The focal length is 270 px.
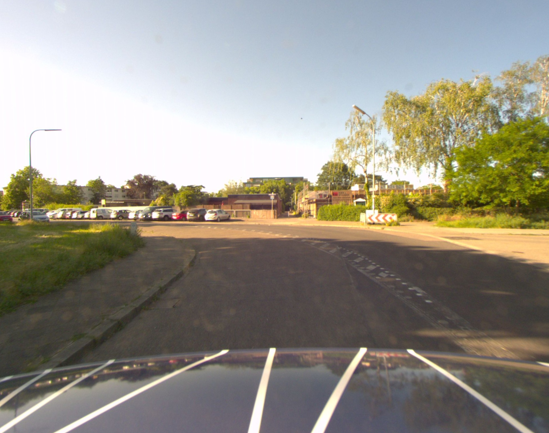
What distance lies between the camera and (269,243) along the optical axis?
1266 centimetres

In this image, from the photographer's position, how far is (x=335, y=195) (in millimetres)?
33323

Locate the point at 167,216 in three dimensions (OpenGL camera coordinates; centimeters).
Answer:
(-1386, 5, -3456)

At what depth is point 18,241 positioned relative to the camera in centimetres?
1126

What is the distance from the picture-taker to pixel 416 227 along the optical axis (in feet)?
59.5

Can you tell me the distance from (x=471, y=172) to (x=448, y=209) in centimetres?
617

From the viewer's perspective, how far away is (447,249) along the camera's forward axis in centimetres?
1005

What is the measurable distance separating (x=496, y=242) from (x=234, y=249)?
11.1 meters

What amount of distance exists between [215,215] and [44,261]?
80.5ft

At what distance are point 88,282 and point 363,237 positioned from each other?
1147cm

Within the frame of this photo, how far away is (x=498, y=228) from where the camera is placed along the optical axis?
53.2 feet

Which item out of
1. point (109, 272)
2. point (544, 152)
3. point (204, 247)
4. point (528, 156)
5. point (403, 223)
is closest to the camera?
point (109, 272)

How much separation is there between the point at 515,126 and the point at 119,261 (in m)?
22.1

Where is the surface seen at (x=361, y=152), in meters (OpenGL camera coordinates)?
(7.79, 5.74, -23.93)

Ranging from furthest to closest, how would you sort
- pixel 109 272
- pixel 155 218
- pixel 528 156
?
pixel 155 218
pixel 528 156
pixel 109 272

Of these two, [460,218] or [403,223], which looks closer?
[403,223]

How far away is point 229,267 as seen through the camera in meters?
7.80

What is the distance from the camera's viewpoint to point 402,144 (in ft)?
72.8

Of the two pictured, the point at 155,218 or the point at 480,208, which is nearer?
the point at 480,208

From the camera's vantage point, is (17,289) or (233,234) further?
(233,234)

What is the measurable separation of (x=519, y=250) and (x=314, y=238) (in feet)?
25.3

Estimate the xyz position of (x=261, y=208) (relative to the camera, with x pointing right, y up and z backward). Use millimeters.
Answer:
(-1793, 1175, -38029)

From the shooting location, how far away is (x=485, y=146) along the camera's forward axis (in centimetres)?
1585
